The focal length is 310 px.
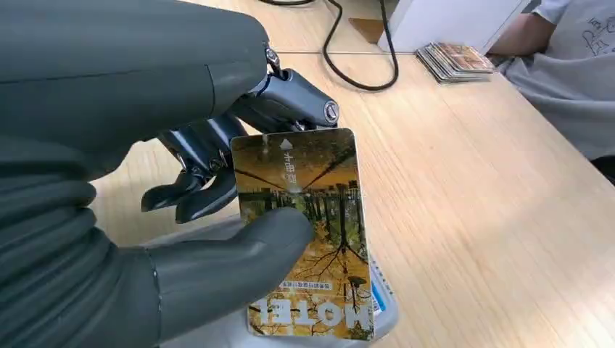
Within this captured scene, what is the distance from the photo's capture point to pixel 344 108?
0.850 ft

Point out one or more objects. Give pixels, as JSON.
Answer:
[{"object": "yellow hotel card", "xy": [330, 250]}]
